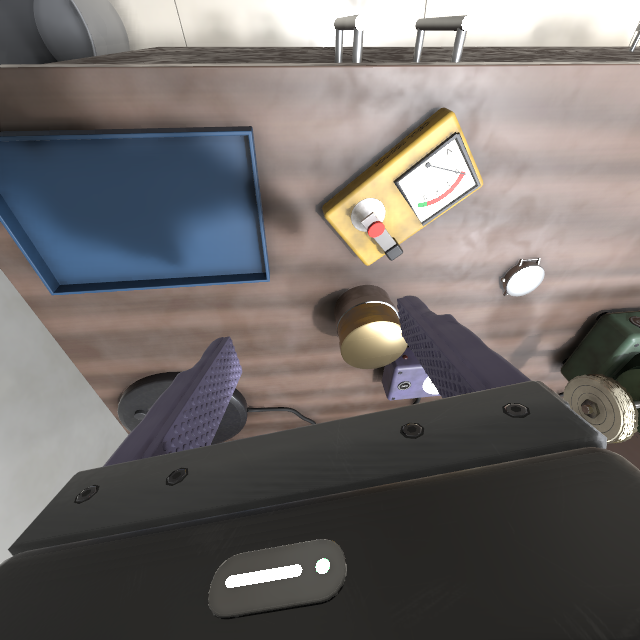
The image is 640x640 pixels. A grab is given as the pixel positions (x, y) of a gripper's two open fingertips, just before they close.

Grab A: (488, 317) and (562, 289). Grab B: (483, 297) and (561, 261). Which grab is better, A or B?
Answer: B

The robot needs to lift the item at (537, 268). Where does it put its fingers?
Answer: [[491, 298], [551, 252]]

